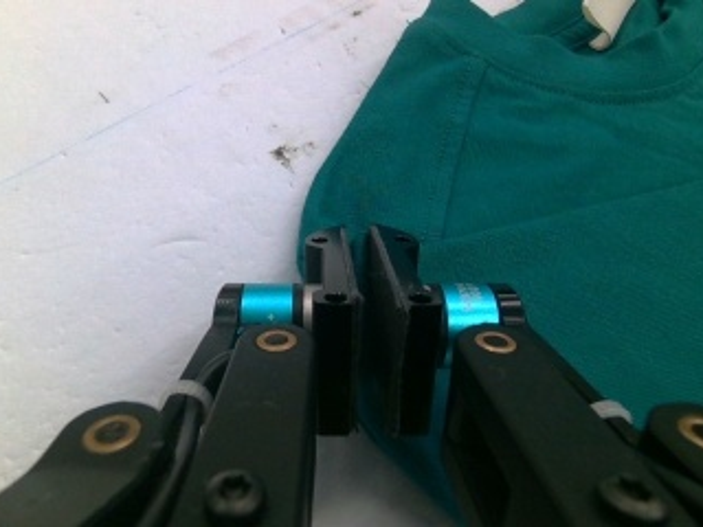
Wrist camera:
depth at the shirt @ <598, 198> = 12.8 centimetres
